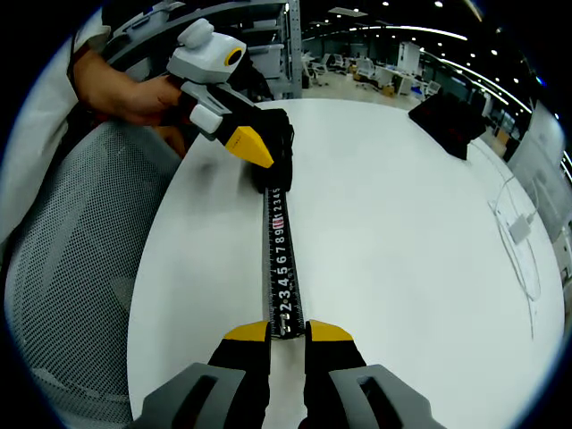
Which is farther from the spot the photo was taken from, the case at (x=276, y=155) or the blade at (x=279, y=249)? case
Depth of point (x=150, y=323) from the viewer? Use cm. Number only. 13.0
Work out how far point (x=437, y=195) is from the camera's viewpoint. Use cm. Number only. 21.7
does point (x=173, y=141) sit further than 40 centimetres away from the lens Yes
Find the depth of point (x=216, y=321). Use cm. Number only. 13.8
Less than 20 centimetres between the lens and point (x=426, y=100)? No
